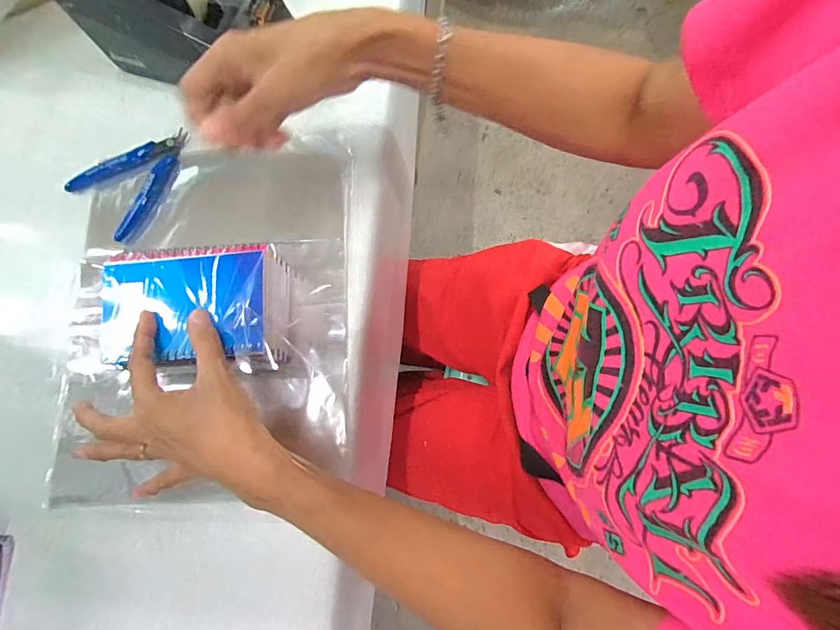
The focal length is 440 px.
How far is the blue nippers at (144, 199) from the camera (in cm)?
43.1
